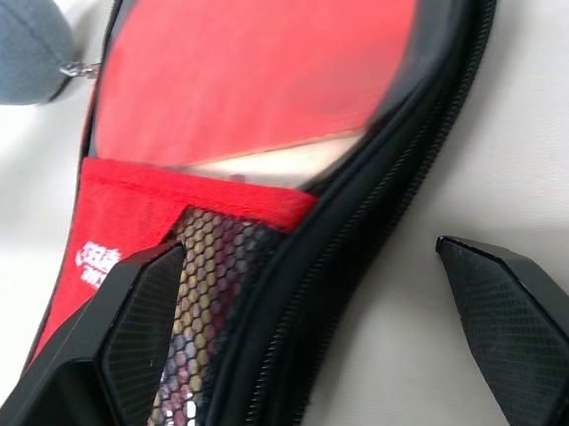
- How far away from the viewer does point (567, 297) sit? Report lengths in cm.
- 6.8 centimetres.
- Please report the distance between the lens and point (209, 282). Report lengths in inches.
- 4.1 inches.
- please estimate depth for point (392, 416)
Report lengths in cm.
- 9.5 centimetres.
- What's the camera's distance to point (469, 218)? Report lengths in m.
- 0.102 metres.
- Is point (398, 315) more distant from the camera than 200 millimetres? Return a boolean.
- False
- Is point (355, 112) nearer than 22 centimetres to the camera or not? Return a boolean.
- True
